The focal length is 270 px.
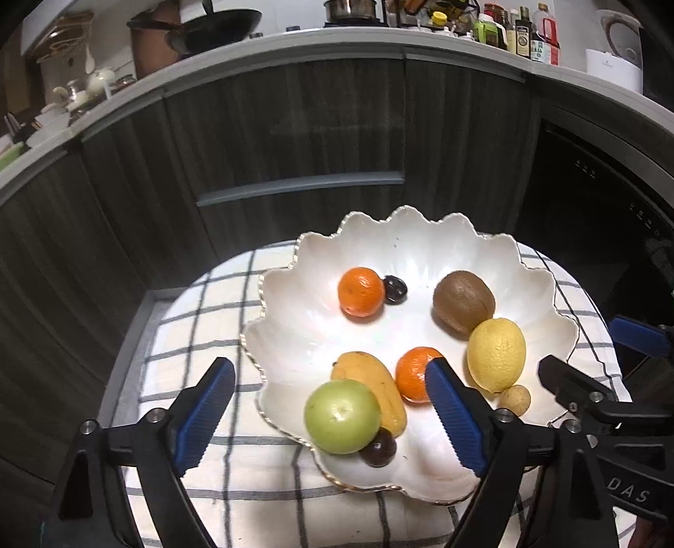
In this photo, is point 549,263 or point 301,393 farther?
point 549,263

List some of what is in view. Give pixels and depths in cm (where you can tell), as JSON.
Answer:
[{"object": "white scalloped bowl", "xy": [421, 252], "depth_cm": 30.8}, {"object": "white checked cloth", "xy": [201, 323], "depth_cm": 28.8}, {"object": "dark plum", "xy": [378, 447], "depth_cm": 14.8}, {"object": "yellow mango", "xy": [373, 380]}, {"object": "small tan fruit", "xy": [515, 399], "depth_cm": 16.2}, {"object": "green apple", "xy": [343, 416], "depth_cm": 13.6}]

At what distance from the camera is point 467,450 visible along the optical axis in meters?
0.064

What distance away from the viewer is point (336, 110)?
56.8cm

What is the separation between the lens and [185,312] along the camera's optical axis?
0.991ft

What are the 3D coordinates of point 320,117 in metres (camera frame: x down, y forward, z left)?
(-0.381, 0.578, 0.039)

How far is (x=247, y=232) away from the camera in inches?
30.94

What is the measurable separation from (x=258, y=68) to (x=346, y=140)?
28.6 cm

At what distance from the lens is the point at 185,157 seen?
1.982 ft

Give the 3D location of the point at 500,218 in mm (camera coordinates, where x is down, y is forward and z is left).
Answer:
(-193, 780, -548)

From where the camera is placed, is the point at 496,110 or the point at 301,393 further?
the point at 496,110

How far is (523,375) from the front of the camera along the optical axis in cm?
19.3

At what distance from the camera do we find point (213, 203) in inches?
27.75

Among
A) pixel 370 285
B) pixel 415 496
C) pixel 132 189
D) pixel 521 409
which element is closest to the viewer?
pixel 415 496

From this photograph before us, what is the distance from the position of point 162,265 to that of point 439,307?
95.0 centimetres

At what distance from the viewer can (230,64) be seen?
0.455 metres

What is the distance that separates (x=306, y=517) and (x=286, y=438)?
0.234 feet

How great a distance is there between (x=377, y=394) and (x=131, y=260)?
1.033 m
